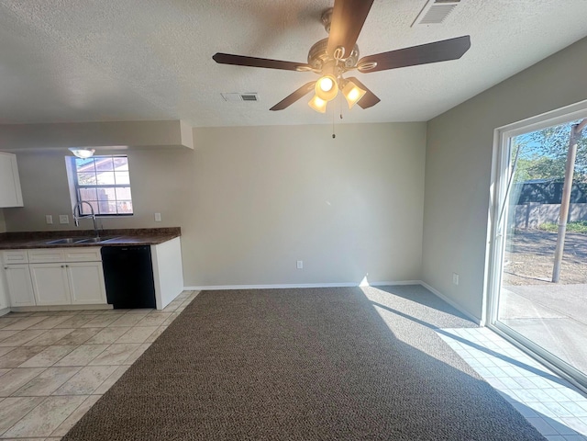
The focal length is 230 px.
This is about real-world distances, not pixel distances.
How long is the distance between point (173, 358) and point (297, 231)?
7.13ft

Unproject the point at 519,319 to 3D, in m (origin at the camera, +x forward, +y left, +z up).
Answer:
(2.32, -2.24, -0.98)

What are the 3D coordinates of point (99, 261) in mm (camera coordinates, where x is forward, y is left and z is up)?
(3006, 2492, -524)

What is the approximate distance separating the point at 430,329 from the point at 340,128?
9.18 feet

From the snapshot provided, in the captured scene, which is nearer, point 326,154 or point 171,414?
point 171,414

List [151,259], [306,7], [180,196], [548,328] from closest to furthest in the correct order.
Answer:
[306,7] < [548,328] < [151,259] < [180,196]

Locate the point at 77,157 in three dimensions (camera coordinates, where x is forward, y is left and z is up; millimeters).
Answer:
(3398, 3138, 913)

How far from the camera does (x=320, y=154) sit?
11.4 ft

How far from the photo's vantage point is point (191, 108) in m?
2.71

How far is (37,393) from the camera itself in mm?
1799

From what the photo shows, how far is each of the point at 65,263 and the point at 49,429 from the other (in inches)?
84.8

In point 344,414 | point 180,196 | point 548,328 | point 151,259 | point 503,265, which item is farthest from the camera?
point 180,196

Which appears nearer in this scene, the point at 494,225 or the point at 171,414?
the point at 171,414

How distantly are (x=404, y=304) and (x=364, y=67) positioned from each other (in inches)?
111

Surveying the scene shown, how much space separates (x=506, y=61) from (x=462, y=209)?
58.8 inches

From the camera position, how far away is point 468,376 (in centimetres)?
188

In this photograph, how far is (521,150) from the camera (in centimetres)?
221

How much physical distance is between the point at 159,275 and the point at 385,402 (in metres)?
2.83

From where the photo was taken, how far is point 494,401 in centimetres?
165

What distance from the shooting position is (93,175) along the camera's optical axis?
3588mm

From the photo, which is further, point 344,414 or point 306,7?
point 344,414

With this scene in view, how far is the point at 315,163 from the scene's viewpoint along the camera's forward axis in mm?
3496

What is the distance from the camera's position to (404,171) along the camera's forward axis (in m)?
3.51
